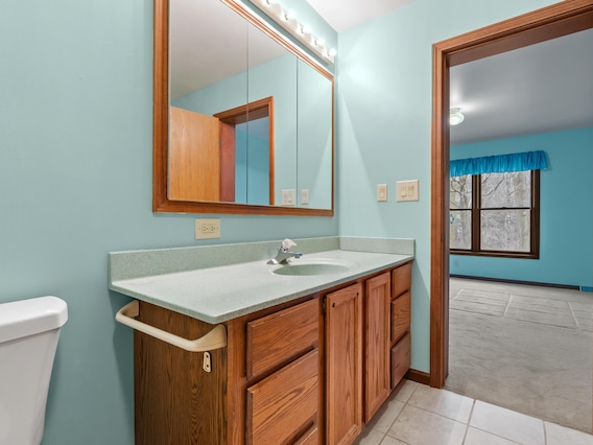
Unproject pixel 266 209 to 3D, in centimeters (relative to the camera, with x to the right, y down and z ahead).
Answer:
(-16, -7, 163)

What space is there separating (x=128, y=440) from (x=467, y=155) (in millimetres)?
5769

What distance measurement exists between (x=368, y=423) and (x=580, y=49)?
312 centimetres

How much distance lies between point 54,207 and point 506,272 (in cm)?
573

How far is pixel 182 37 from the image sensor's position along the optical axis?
1239mm

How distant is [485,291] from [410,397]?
3.21 m

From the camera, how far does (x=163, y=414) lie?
0.96m

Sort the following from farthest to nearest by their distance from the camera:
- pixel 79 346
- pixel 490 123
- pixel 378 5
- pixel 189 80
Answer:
pixel 490 123 > pixel 378 5 > pixel 189 80 > pixel 79 346

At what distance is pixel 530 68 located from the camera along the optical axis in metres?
2.61

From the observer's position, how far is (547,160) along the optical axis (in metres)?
4.45

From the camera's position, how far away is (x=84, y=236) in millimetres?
986

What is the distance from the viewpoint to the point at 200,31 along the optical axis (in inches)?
52.1

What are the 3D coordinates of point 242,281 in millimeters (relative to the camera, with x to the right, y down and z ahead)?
(-192, 211, 1073)

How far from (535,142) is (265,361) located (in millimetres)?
5533

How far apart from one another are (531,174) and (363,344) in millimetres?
4905

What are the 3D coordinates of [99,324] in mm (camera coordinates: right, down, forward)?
(-667, 345, 1026)

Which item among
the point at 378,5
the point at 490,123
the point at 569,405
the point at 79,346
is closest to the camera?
the point at 79,346

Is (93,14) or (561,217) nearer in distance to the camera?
(93,14)

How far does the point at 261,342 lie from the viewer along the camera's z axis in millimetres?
825

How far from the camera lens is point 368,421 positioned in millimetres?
1335

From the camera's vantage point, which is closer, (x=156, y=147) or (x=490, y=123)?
(x=156, y=147)

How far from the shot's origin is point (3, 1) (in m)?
0.85

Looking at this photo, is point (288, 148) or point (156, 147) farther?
point (288, 148)
